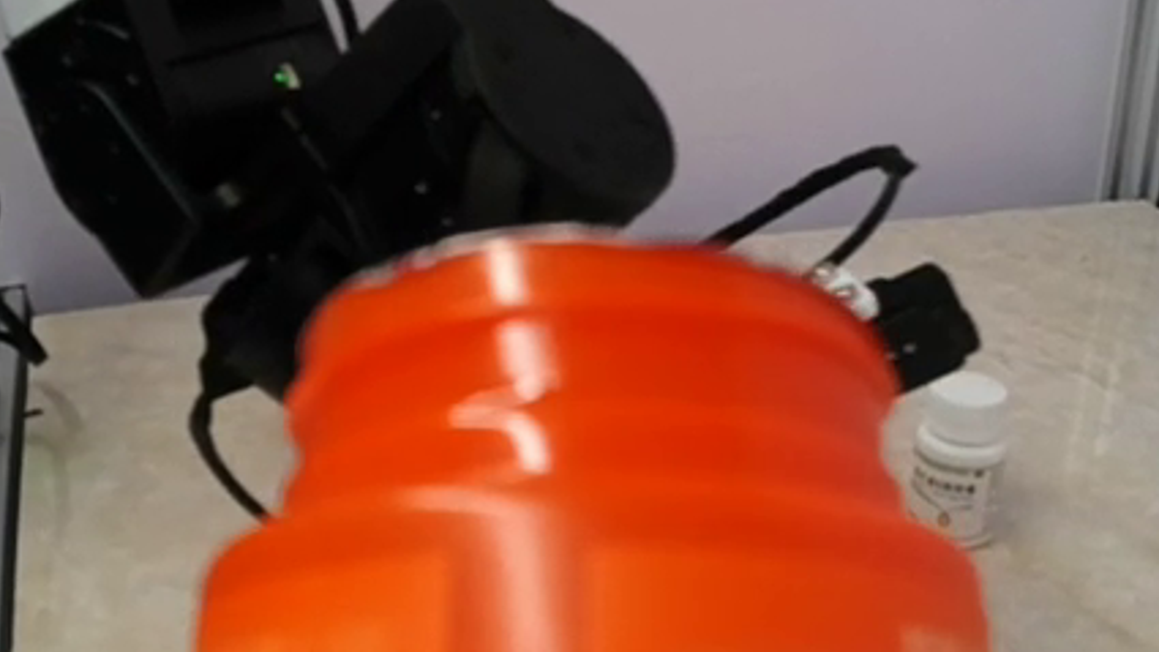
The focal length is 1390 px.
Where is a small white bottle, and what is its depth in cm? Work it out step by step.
Pixel: (964, 432)
Edge pixels: (915, 450), (1001, 464)
Apparent size = sqrt((1001 - 915)**2 + (464 - 450)**2) = 87 px
True size ~ 3.1 cm
Distance from the camera = focal length * true size / apparent size = 1390 * 3.1 / 87 = 49.5 cm
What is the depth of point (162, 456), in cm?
56.3
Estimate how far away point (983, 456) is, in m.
0.483
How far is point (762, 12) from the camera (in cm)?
81.2
